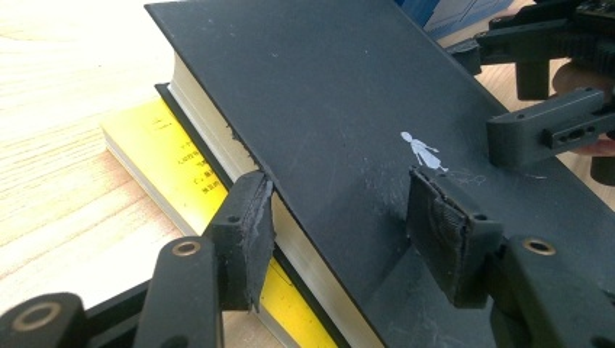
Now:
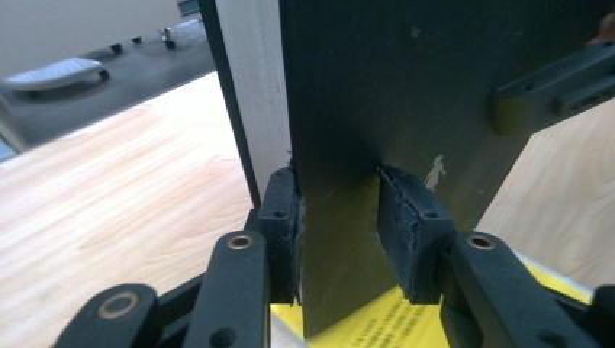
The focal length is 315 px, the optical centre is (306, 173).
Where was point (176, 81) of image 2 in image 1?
out of view
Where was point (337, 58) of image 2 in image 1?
moved
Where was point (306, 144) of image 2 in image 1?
moved
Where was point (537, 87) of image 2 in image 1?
moved
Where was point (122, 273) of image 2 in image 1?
out of view
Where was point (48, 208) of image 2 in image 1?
out of view
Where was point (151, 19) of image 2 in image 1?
out of view
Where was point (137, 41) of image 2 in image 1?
out of view
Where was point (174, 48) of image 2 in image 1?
out of view
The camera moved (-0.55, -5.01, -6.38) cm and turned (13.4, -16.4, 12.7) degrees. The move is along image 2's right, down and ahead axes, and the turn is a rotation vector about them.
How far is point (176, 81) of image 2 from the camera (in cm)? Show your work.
Match in image 1: out of view, so can't triangulate
Depth by eye ≈ 162.5 cm
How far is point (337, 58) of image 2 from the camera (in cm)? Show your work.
Match in image 1: it moved, so can't triangulate
Depth by eye ≈ 7.1 cm
